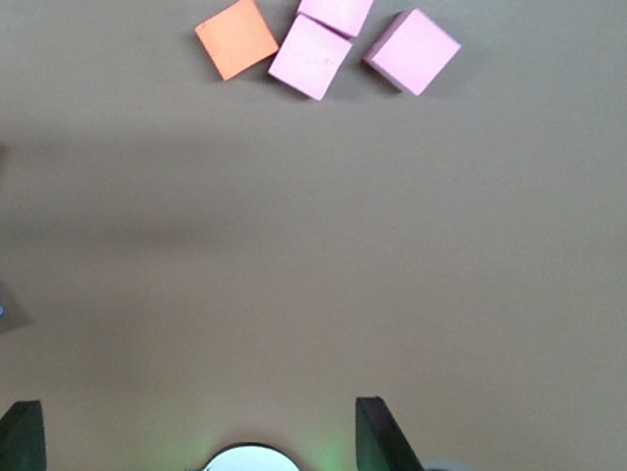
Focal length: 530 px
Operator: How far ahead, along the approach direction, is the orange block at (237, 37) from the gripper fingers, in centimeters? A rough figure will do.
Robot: Close to 38 cm.
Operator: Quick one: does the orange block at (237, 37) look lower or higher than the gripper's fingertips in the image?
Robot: The orange block at (237, 37) is higher in the image.
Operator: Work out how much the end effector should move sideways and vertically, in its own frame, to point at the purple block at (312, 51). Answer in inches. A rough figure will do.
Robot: The gripper should go 4 in right and 7 in up.
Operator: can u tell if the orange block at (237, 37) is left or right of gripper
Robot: Right, that's it.
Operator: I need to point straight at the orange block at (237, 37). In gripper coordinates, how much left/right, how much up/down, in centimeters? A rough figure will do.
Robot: It's 2 cm right and 19 cm up.
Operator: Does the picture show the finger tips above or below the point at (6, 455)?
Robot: The finger tips appear above the point at (6, 455) in the picture.
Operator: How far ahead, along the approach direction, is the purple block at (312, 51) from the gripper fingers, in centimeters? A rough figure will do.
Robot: 38 cm ahead.
